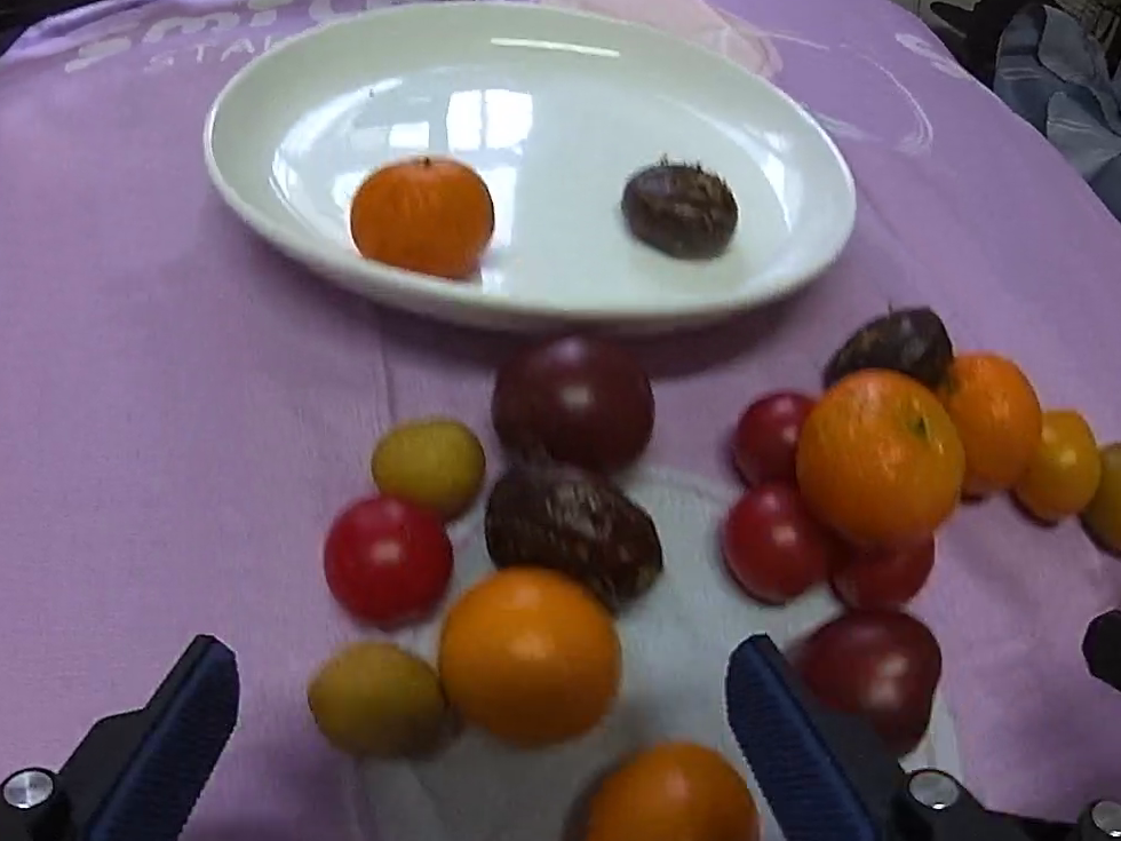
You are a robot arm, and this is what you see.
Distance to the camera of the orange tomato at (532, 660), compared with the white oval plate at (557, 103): closer.
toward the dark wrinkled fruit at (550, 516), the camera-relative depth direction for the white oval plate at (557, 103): closer
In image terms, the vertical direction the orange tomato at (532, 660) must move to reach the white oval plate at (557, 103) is up.
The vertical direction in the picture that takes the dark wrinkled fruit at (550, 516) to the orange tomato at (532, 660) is down.
